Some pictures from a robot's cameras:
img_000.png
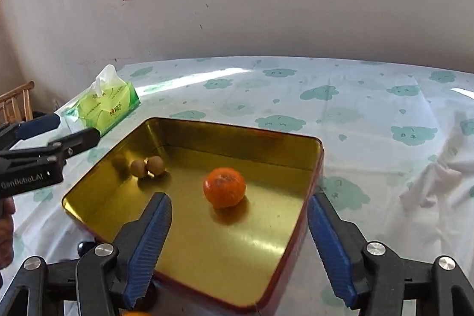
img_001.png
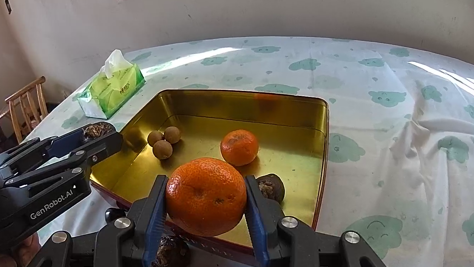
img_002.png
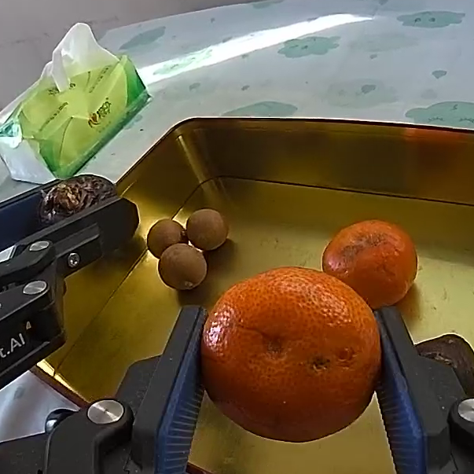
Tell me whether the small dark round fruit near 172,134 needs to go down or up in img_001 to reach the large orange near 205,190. down
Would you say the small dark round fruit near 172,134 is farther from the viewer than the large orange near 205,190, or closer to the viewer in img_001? farther
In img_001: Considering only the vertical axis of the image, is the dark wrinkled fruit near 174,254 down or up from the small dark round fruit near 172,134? down
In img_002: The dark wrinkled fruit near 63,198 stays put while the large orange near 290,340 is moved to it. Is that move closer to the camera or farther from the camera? farther
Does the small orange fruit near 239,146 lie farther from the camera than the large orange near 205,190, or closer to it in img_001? farther
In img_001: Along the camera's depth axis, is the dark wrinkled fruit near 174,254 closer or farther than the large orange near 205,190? farther
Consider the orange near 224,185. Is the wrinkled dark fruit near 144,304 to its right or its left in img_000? left
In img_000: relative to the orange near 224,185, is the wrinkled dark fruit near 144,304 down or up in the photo down
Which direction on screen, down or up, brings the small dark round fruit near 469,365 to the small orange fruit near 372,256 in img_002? up
